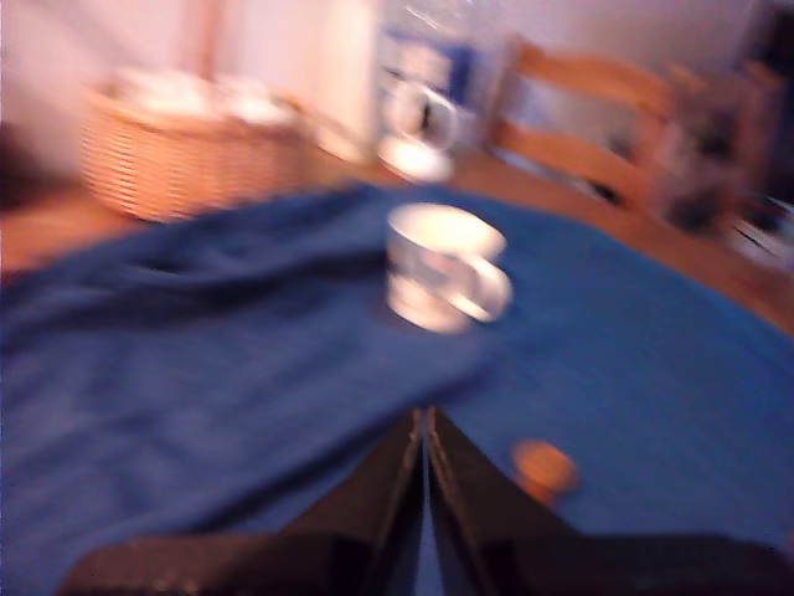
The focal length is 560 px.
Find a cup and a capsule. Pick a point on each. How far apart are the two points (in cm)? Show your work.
Cup: pixel (443, 266), depth ≈ 44.9 cm
Capsule: pixel (542, 469), depth ≈ 32.5 cm
Difference in the image plane ≈ 13.5 cm
Depth difference = 44.9 - 32.5 = 12.4 cm
Distance = √(difference in the image plane² + depth difference²) = √(13.5² + 12.4²) = 18.3 cm
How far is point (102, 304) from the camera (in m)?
0.410
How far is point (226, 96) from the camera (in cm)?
58.0
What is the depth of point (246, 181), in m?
0.561
